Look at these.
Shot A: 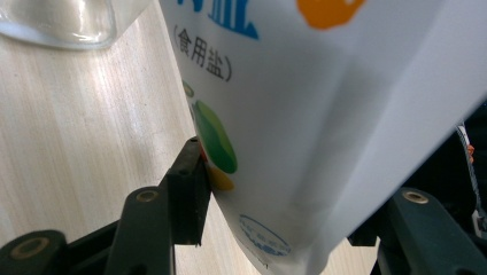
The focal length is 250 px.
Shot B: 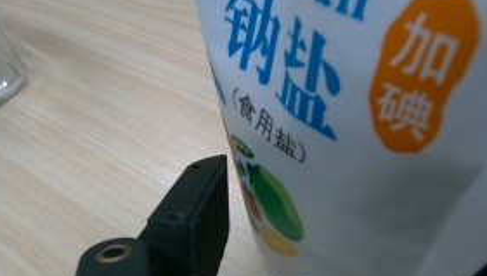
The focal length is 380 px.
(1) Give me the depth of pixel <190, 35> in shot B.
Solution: 10.7 inches.
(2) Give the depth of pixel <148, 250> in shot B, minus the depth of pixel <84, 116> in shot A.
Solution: -3.2 inches.
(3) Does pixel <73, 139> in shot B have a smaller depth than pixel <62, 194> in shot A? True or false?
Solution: False.
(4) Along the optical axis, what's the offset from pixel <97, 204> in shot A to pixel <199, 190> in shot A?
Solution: -2.8 inches.
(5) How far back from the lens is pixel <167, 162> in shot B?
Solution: 7.5 inches.
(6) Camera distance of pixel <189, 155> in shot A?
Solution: 3.4 inches.
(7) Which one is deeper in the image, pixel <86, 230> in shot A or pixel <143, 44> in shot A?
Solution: Pixel <143, 44> in shot A.
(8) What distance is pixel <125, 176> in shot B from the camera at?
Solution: 7.4 inches.
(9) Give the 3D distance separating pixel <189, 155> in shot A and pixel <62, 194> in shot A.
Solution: 3.9 inches.
